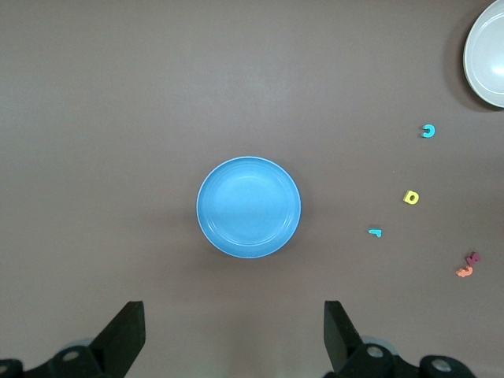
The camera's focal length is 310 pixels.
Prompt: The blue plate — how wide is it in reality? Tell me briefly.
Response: That'd be about 199 millimetres.

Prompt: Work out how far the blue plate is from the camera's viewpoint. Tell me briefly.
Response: The blue plate sits about 598 millimetres away.

